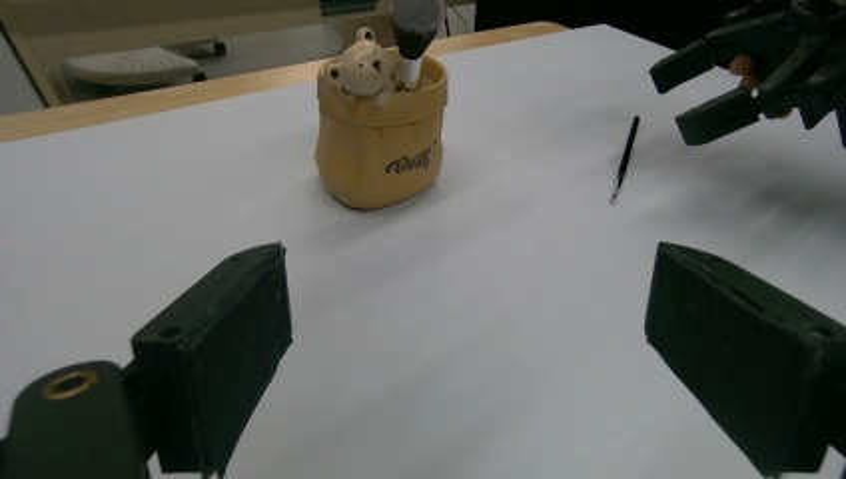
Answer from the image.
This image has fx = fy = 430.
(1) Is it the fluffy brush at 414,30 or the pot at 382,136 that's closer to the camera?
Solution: the fluffy brush
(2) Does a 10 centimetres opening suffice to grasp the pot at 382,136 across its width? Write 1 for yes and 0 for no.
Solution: 1
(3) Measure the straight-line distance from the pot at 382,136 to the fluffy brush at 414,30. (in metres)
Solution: about 0.073 metres
